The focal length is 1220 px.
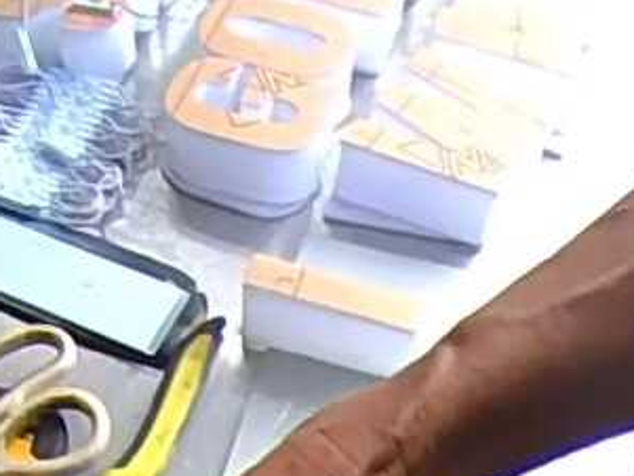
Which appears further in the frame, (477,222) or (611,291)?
(477,222)

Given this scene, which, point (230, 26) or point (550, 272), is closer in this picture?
point (550, 272)

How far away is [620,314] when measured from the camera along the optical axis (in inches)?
14.19

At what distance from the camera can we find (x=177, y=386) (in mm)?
558

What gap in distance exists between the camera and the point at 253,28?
2.203 ft

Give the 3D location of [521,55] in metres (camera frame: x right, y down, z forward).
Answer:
(0.111, -0.100, 0.686)

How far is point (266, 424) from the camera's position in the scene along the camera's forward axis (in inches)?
21.92

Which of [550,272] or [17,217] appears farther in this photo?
[17,217]

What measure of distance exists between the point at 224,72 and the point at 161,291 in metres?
0.13

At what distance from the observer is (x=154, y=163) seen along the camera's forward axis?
672 mm

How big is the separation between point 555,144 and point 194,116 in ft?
0.66

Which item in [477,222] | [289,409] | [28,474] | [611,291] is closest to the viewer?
[611,291]

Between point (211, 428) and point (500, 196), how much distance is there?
0.18 metres

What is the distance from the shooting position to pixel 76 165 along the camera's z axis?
25.13 inches

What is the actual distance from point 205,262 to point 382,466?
29.9 cm

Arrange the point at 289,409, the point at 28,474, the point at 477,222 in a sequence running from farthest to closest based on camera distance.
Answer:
the point at 477,222
the point at 289,409
the point at 28,474

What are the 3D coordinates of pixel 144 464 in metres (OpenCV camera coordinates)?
(-0.075, 0.098, 0.524)

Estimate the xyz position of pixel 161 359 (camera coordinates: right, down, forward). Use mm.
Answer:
(-74, 58, 577)

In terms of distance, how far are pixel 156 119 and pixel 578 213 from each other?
0.783 ft

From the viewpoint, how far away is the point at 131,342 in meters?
0.58

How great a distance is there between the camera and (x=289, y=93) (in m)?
0.64

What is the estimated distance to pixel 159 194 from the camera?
2.123 ft

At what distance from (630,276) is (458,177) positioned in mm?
252
